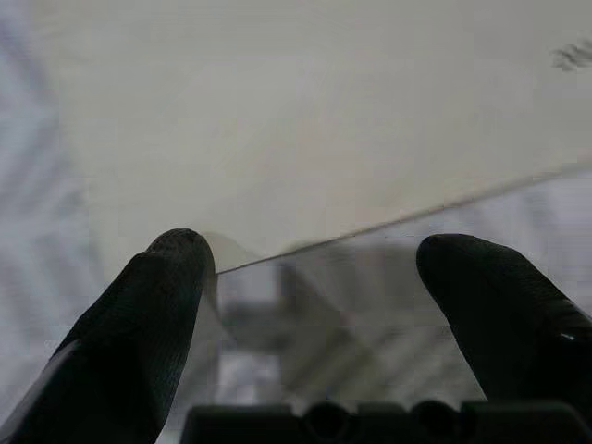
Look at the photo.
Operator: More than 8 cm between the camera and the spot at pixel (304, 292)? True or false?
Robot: True
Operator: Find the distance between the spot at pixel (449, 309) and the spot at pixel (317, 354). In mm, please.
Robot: Approximately 42 mm
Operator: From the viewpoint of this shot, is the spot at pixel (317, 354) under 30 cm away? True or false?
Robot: True
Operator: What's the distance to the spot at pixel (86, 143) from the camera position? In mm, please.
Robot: Approximately 115 mm
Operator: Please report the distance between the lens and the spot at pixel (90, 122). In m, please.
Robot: Approximately 0.116 m
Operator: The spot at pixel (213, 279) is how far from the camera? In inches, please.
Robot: Approximately 4.4 in
